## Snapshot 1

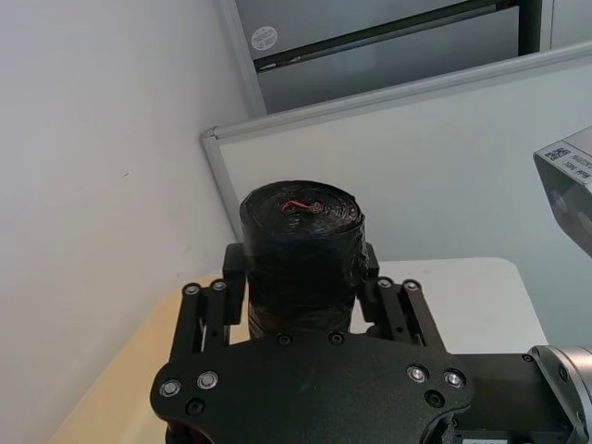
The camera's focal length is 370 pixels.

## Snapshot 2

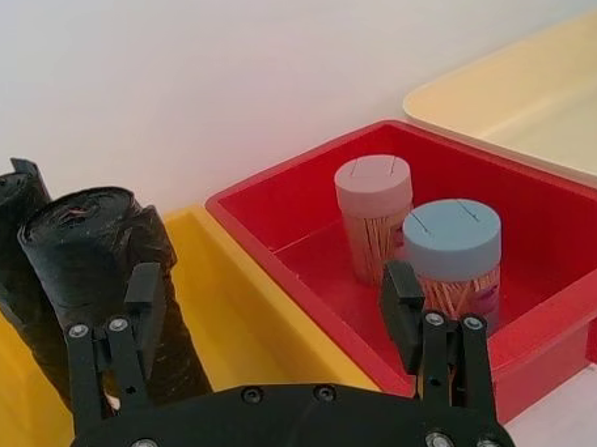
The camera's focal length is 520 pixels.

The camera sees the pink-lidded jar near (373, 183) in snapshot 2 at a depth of 335 mm.
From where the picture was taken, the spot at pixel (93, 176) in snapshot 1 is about 460 mm away.
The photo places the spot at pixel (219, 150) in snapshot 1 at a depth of 685 mm.
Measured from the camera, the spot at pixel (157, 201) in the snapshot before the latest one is 566 mm away.
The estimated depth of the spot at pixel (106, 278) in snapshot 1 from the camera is 466 mm.
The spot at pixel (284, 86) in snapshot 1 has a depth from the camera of 833 mm.
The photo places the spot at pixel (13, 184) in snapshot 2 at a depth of 241 mm.
